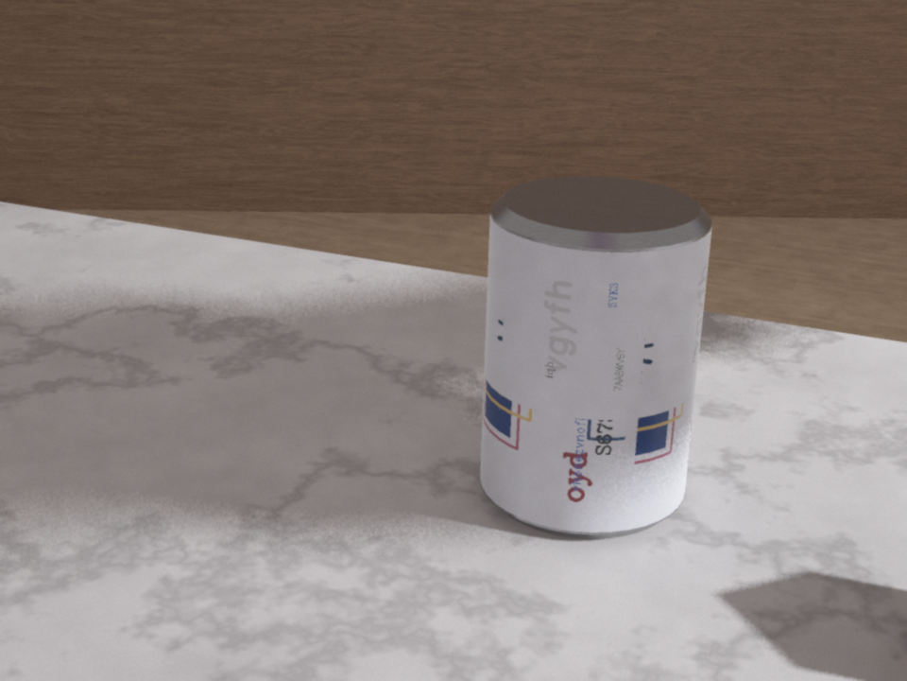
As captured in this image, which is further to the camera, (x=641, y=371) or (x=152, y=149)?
(x=152, y=149)

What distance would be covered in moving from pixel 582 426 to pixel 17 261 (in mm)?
387

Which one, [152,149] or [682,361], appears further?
[152,149]

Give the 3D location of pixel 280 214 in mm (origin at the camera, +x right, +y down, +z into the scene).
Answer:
(-489, -356, 3818)

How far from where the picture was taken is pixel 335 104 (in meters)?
3.73

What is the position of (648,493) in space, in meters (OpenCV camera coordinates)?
(0.066, 0.052, 0.460)

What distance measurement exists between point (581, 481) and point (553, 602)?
0.146 feet

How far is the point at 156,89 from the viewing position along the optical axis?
3.69 metres

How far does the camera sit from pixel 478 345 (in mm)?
621

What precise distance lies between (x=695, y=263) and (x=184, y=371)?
24.8 cm

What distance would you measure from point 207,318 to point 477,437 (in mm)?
174

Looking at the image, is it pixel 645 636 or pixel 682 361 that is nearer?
pixel 645 636

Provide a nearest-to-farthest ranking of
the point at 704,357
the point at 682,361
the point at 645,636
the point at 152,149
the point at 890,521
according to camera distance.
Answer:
1. the point at 645,636
2. the point at 682,361
3. the point at 890,521
4. the point at 704,357
5. the point at 152,149

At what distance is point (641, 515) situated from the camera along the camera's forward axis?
1.515 ft

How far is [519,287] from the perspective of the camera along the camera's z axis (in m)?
0.44

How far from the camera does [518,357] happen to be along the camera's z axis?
17.62 inches

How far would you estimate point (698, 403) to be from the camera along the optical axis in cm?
57.0

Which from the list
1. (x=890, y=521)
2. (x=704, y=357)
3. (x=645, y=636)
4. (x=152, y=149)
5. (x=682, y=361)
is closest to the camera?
(x=645, y=636)

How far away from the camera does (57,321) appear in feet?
2.09

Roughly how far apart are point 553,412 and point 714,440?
117 mm

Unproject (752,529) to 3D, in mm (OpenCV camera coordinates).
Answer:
(105, 66, 474)

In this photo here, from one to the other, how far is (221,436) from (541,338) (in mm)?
155

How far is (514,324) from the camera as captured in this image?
445 mm
